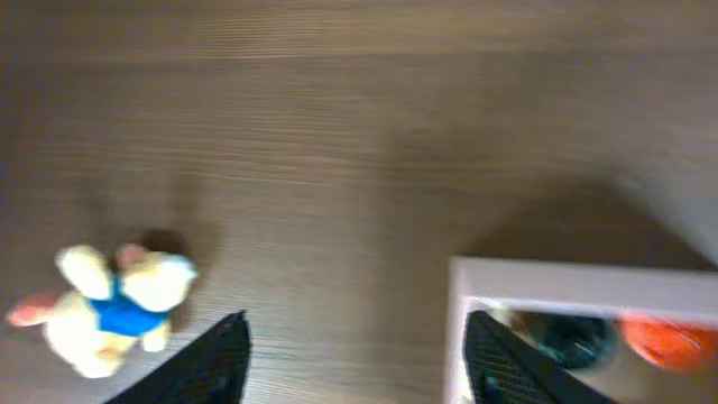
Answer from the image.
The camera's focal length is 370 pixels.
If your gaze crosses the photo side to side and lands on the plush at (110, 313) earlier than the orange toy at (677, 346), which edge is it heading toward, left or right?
Right
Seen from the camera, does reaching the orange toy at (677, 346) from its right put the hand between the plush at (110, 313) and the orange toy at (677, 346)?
No
